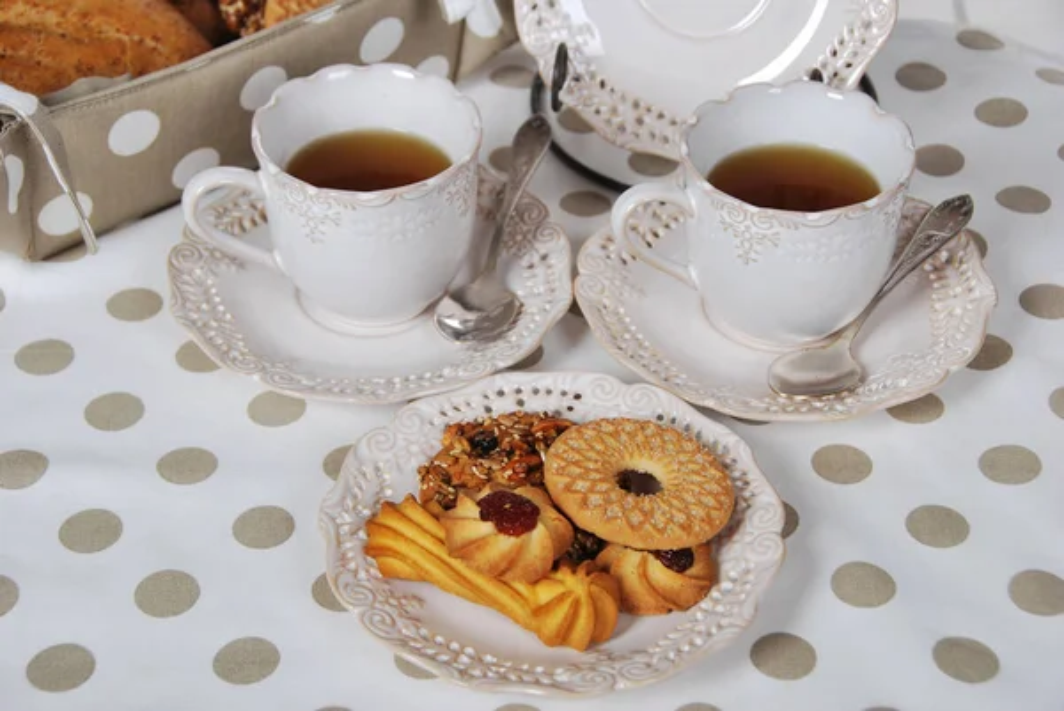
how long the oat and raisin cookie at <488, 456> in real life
5.4cm
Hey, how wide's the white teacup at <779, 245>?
9.2cm
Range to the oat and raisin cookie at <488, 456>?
63.6cm
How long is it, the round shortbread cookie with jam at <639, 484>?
6.2cm
